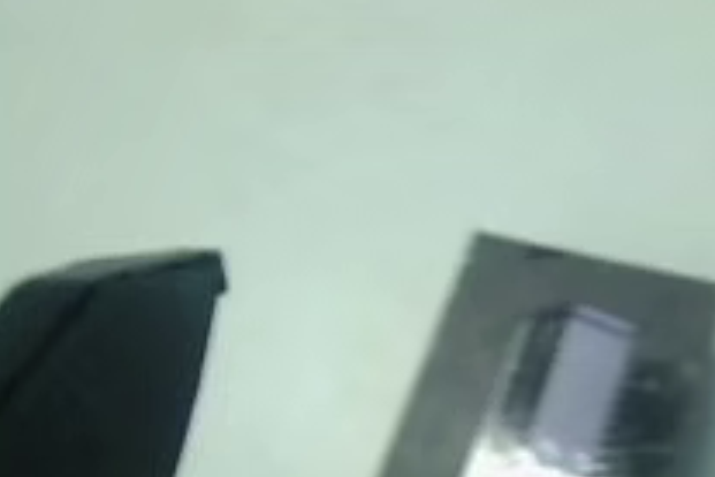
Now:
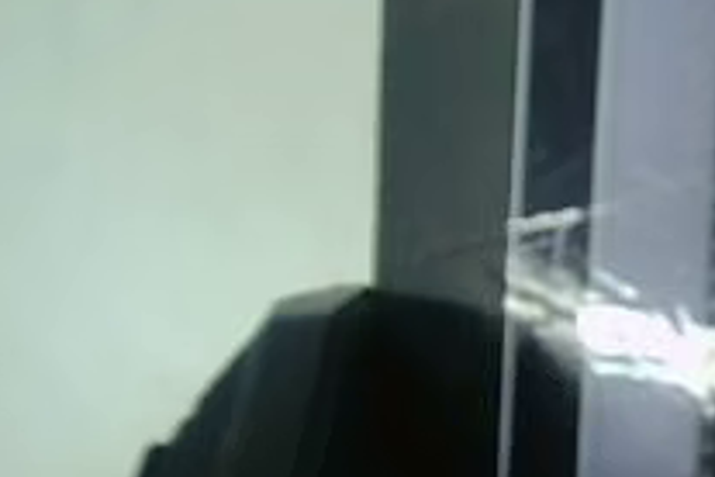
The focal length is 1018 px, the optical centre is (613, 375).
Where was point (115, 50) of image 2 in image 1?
out of view
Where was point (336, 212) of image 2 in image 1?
out of view
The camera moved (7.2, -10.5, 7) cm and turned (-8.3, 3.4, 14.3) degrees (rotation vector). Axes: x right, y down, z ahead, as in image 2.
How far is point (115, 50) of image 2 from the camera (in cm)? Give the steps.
In image 1: out of view, so can't triangulate
Estimated depth ≈ 18.4 cm
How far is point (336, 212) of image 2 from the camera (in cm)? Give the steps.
In image 1: out of view, so can't triangulate
Estimated depth ≈ 17.0 cm
